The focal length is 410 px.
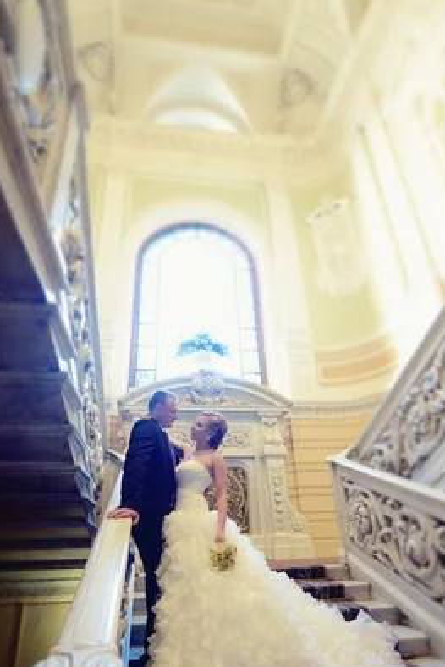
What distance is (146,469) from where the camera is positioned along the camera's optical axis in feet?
7.10

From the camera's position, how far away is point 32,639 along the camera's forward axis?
154 inches

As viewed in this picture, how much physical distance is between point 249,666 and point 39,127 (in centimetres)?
210

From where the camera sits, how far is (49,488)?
8.58 feet

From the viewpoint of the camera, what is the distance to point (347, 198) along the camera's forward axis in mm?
8761

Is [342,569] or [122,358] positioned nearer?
[342,569]

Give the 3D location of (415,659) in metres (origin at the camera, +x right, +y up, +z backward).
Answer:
(1.05, -1.78, -2.16)

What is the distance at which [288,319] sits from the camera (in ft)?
24.6

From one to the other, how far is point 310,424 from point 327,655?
185 inches

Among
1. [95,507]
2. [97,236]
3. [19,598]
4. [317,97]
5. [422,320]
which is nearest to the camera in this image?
[95,507]

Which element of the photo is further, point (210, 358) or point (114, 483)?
point (210, 358)

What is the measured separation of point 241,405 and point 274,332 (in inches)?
77.2

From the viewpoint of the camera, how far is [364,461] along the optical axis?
133 inches

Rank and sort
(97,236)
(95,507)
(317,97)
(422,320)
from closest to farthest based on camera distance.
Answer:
(95,507)
(422,320)
(97,236)
(317,97)

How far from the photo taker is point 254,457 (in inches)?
228

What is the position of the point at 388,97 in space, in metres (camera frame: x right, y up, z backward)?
(3.16, 4.46, -8.21)

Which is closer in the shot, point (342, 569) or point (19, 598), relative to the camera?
point (342, 569)

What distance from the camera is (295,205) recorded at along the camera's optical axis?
908 cm

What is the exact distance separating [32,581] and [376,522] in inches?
132

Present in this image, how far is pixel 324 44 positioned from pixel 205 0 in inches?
115

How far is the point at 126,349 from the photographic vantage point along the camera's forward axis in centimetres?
687

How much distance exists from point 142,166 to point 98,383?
24.3 feet

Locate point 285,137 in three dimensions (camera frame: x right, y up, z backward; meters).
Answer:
(1.43, 4.43, -9.79)
